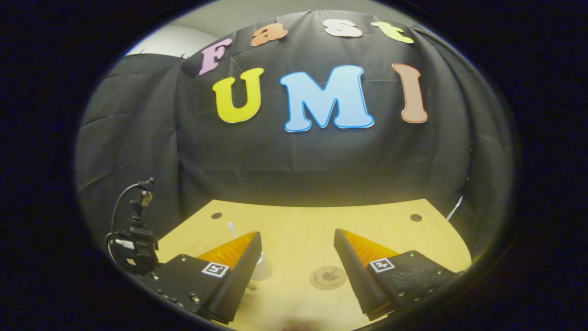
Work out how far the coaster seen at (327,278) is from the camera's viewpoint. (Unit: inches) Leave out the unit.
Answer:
11.0
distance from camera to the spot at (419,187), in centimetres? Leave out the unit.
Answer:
50.7
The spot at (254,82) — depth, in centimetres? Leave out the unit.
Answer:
60.5
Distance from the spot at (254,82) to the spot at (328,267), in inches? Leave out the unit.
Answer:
35.3
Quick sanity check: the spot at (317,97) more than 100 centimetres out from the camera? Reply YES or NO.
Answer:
NO
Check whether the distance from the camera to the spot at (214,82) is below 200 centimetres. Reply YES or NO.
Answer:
YES
